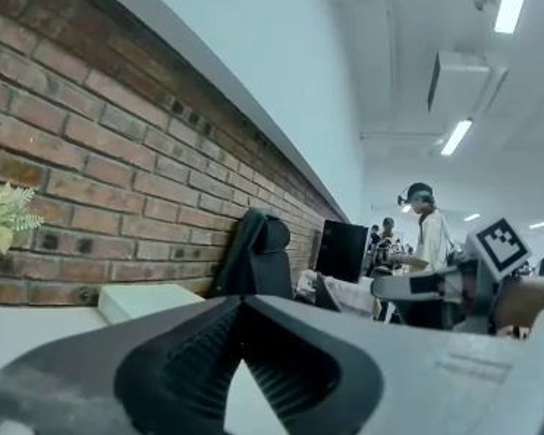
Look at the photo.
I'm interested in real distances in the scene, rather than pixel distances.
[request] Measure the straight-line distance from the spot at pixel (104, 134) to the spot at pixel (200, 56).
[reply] ~30.3 cm
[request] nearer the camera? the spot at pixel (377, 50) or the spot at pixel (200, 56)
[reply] The spot at pixel (200, 56)
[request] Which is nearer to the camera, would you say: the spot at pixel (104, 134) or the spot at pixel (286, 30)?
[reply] The spot at pixel (104, 134)
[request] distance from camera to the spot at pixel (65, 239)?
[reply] ~33.8 cm
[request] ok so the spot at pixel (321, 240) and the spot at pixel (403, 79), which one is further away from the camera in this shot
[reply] The spot at pixel (403, 79)
